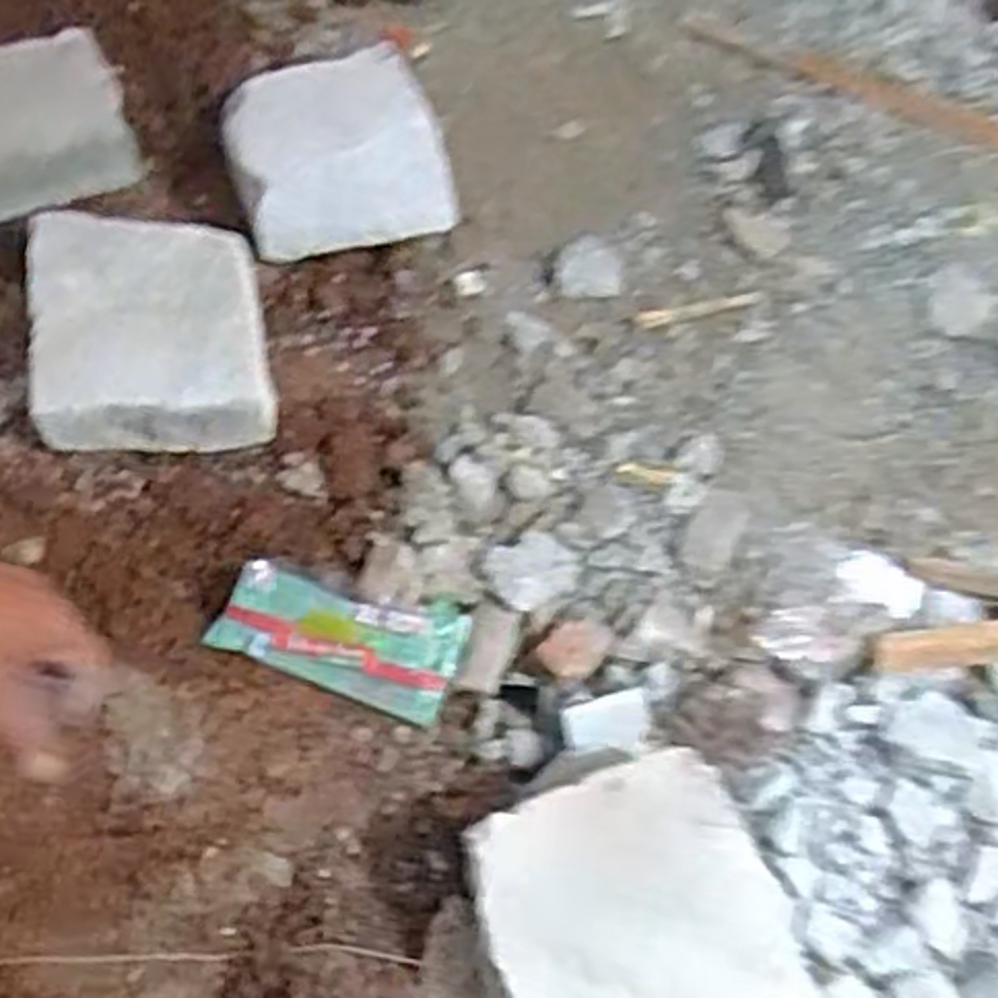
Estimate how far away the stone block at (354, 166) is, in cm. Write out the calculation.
Edges: (233, 182), (441, 130)
Actual size ≈ 21.9 cm
Apparent size = sqrt((441 - 233)^2 + (182 - 130)^2) = 214 px
Focal length ≈ 1190 px
Depth = focal length * actual size / apparent size = 1190 * 21.9 / 214 = 121.8 cm
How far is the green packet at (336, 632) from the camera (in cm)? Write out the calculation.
Edges: (231, 587), (454, 673)
Actual size ≈ 19.6 cm
Apparent size = sqrt((454 - 231)^2 + (673 - 587)^2) = 239 px
Depth = focal length * actual size / apparent size = 1190 * 19.6 / 239 = 97.6 cm
